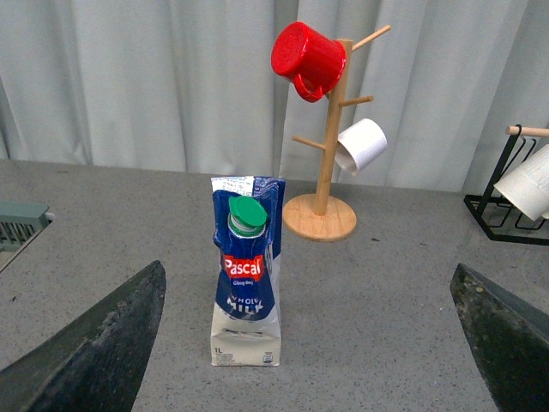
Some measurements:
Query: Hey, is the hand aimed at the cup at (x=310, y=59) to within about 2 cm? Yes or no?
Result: No
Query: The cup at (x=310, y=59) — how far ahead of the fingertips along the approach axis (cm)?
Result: 36 cm
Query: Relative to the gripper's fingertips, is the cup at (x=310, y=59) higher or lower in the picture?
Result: Higher
